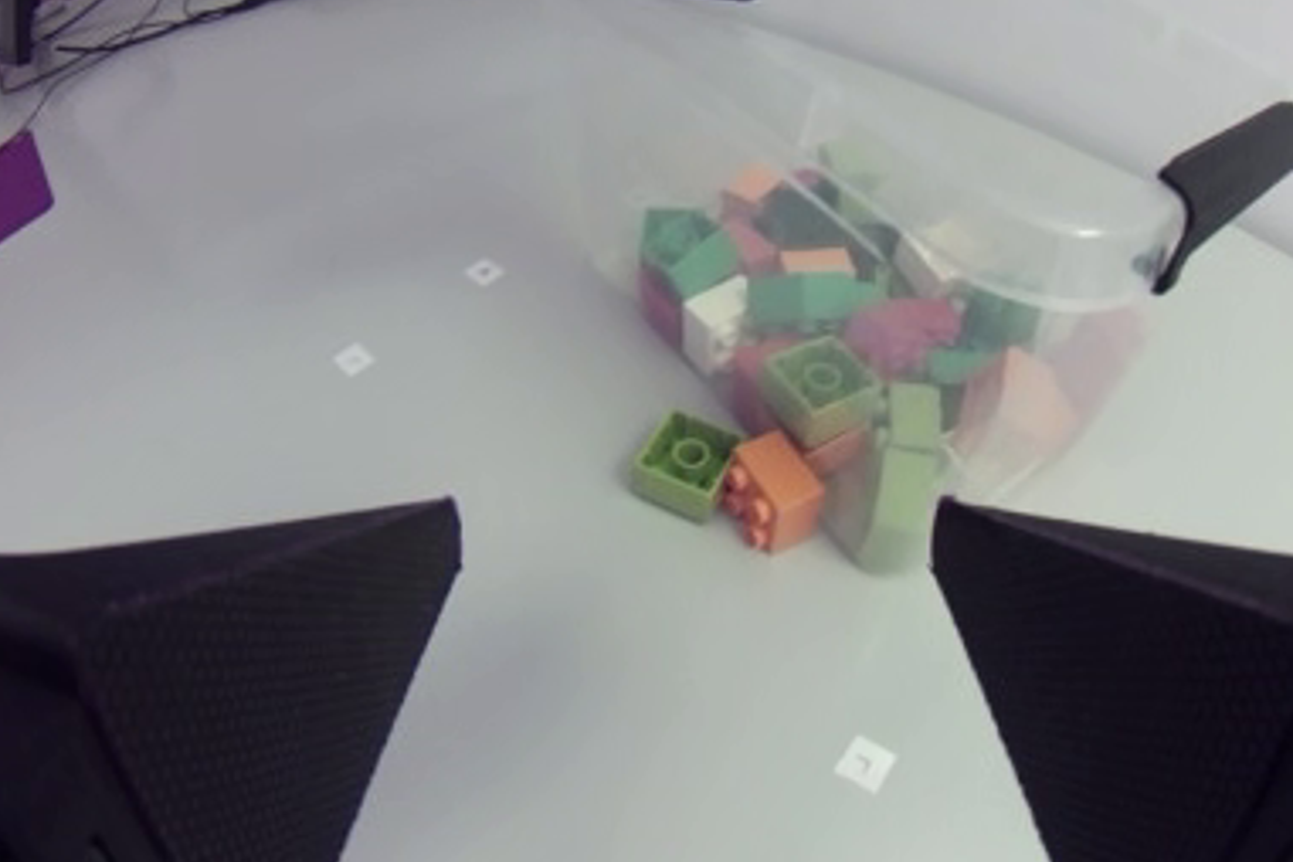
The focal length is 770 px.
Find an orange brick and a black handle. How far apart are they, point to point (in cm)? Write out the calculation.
Orange brick: pixel (778, 483), depth: about 26.5 cm
Black handle: pixel (1230, 178), depth: about 14.7 cm
Gap in the image plane: about 13.2 cm
Depth gap = 26.5 - 14.7 = 11.8 cm
Straight-line distance = sqrt(gap in the image plane^2 + depth gap^2) = sqrt(13.2^2 + 11.8^2) = 17.7 cm
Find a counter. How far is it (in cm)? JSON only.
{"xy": [296, 330], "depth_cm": 35.6}
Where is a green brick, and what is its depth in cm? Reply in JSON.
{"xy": [683, 459], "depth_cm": 29.4}
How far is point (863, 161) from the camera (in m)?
0.17
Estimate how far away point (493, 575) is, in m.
0.27
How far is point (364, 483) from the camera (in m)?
0.29
